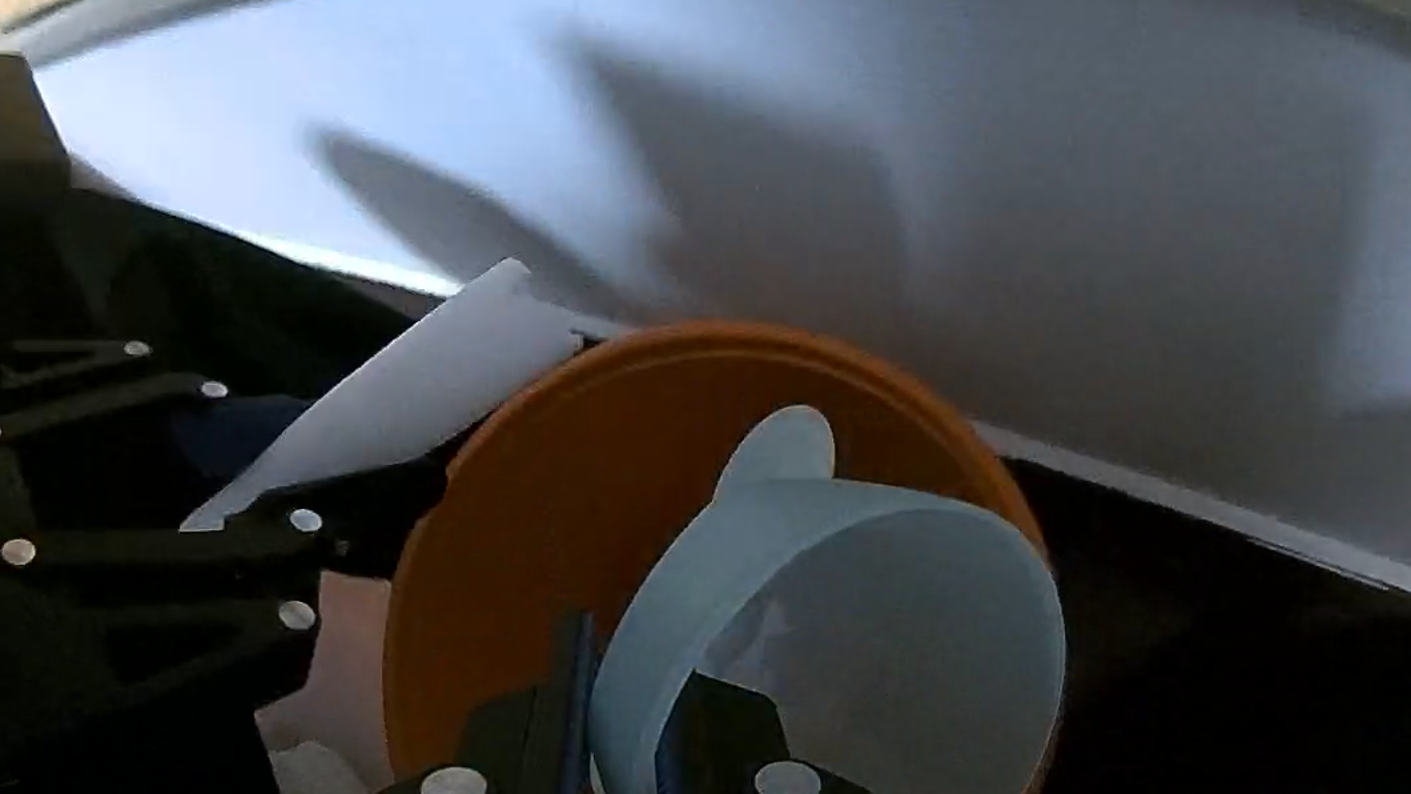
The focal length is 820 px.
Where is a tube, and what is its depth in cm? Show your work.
Location: (403, 398)
Edges: (354, 371), (417, 460)
Apparent size = √((417 − 354)² + (460 − 371)²) = 109 px
Actual size ≈ 2.7 cm
Depth = focal length × actual size / apparent size = 820 × 2.7 / 109 = 20.3 cm
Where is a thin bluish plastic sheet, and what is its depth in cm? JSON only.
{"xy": [868, 640], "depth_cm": 13.2}
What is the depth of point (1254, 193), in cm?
14.4
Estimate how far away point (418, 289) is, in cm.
61.2
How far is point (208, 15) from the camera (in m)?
0.288
